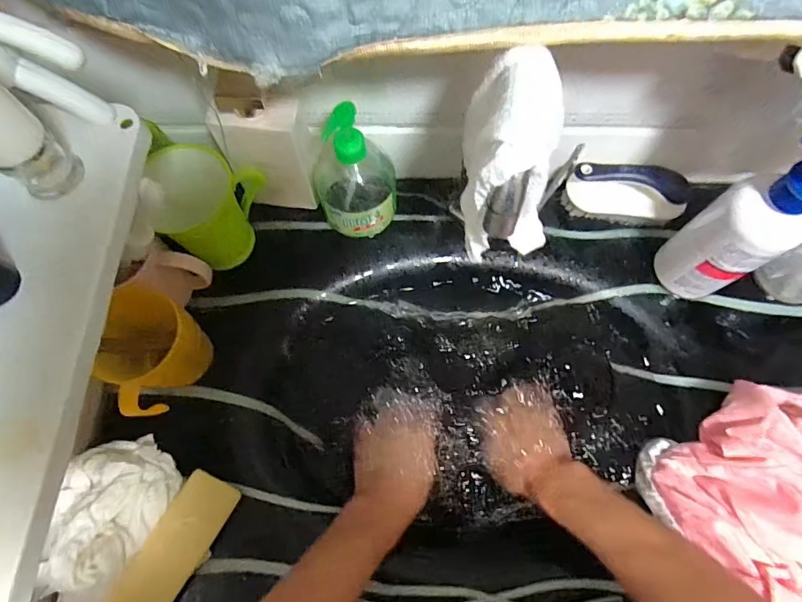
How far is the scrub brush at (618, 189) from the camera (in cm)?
52.2
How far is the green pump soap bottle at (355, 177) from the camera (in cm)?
48.7
